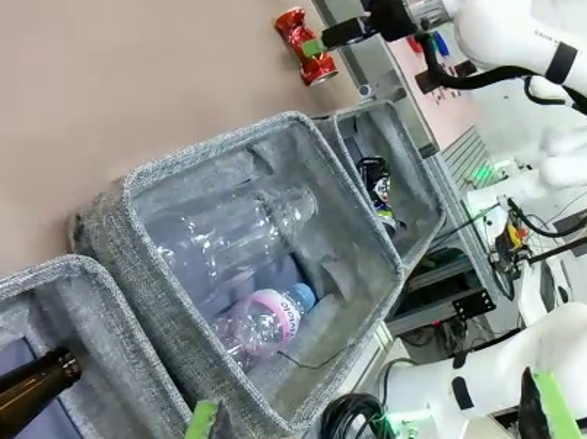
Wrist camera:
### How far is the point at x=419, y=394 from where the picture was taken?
831 mm

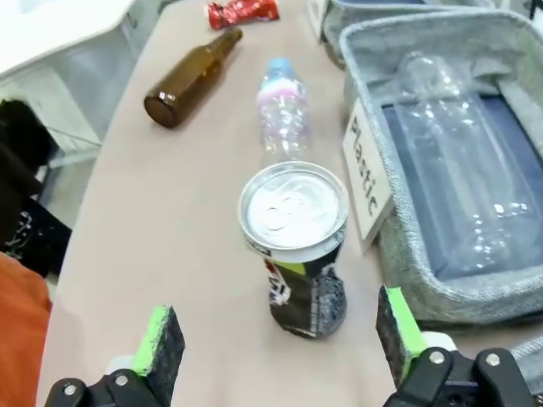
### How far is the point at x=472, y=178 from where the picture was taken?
242 mm

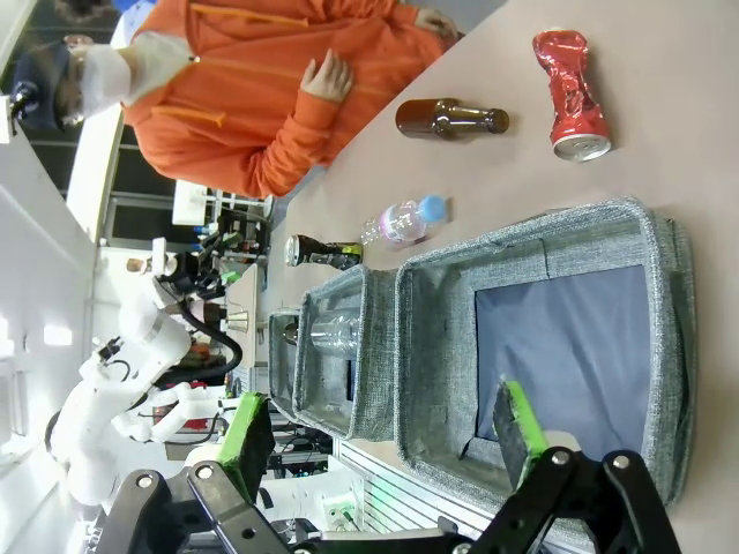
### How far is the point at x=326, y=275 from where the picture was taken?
890 mm

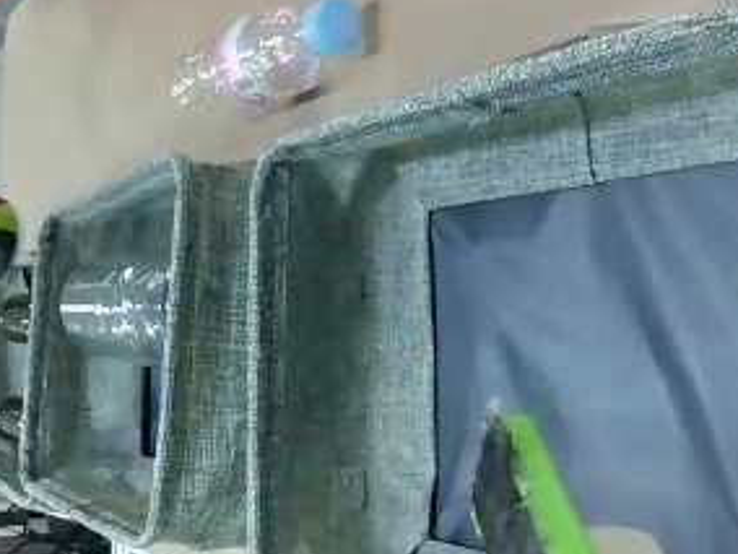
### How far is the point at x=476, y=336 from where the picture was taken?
435 mm

